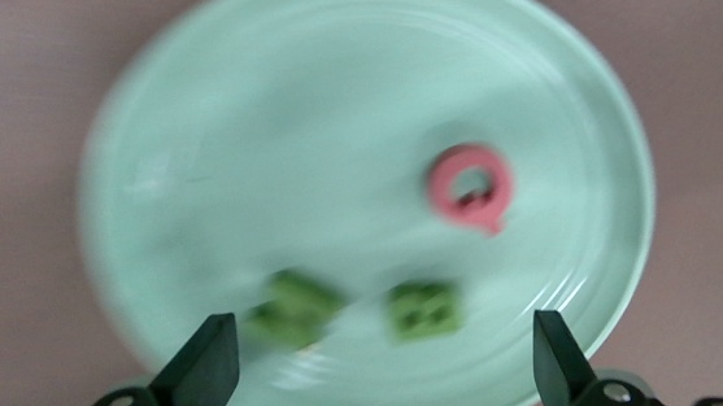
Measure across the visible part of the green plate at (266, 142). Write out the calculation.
Real size ≈ 21.4 cm
Edges: (82, 197), (653, 204)
Apparent size = sqrt((653 - 82)^2 + (204 - 197)^2) = 571 px
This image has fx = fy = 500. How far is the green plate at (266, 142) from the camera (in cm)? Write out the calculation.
Depth = focal length * real size / apparent size = 500 * 21.4 / 571 = 18.7 cm
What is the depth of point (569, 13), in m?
0.180
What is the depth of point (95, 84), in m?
0.179
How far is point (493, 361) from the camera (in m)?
0.220
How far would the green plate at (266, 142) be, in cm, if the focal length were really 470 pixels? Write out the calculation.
Depth = focal length * real size / apparent size = 470 * 21.4 / 571 = 17.6 cm
